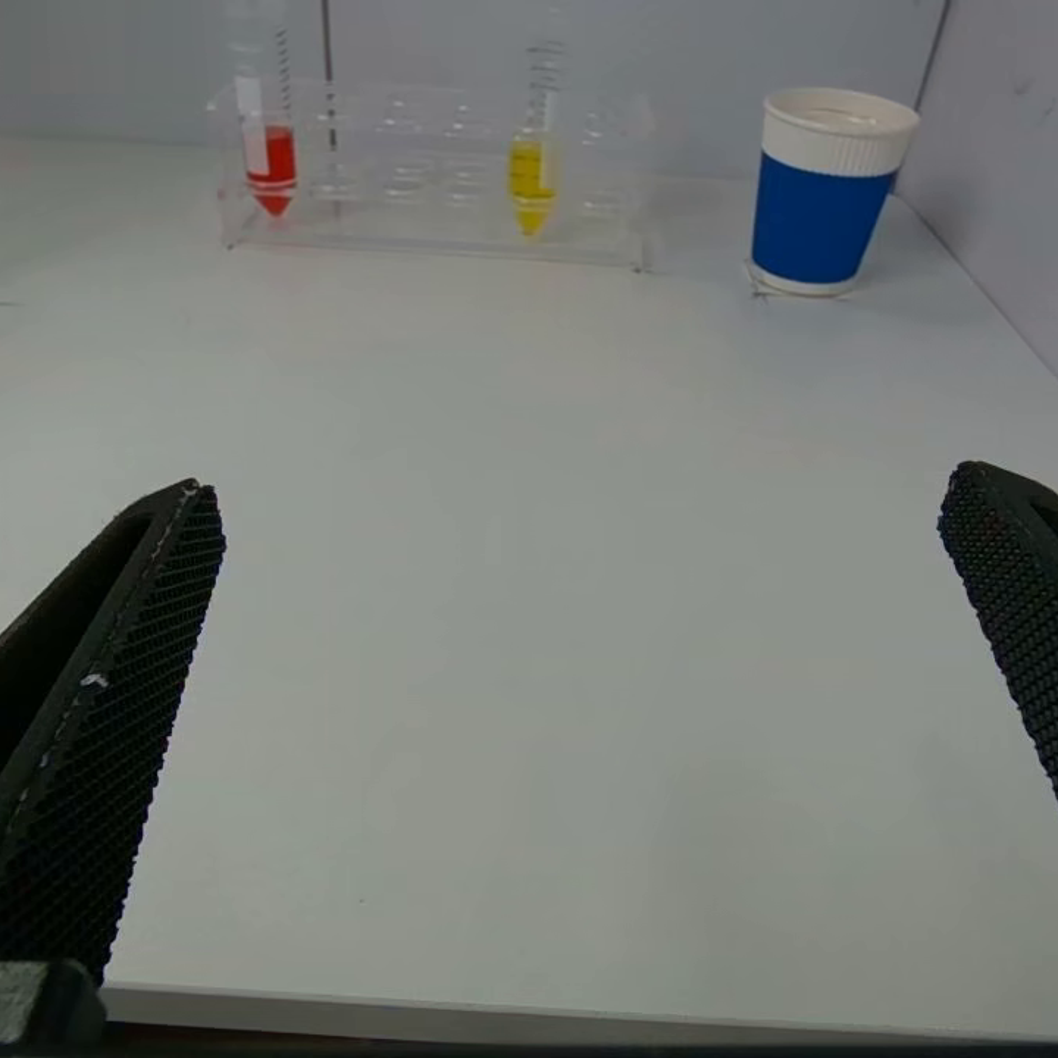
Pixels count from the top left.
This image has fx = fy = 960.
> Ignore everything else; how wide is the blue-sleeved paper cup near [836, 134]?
6 cm
